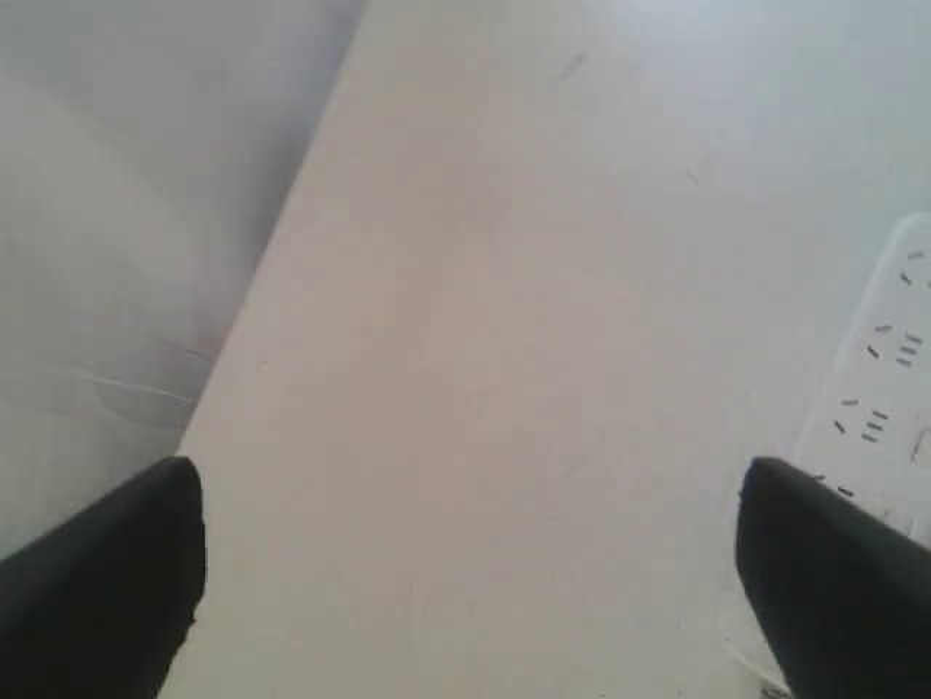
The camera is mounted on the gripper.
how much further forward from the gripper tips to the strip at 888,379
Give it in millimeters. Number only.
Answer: 252
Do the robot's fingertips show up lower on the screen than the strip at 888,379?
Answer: yes
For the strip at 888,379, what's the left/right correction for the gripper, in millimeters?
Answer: right by 227
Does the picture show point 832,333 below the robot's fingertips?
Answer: no
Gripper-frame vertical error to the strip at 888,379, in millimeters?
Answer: down by 96
